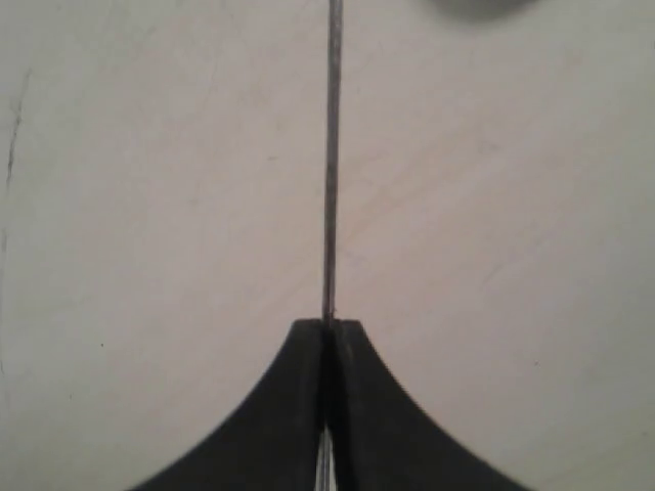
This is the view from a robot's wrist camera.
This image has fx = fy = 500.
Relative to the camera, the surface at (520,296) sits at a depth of 23 cm.
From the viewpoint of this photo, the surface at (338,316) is 26 cm away.
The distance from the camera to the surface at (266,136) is 24 cm.
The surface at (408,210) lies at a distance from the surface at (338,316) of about 7 cm.
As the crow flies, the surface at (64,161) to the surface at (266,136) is 11 cm.
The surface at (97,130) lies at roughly 26 cm from the camera.
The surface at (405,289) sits 25 cm from the camera.
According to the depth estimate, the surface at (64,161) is 27 cm from the camera.
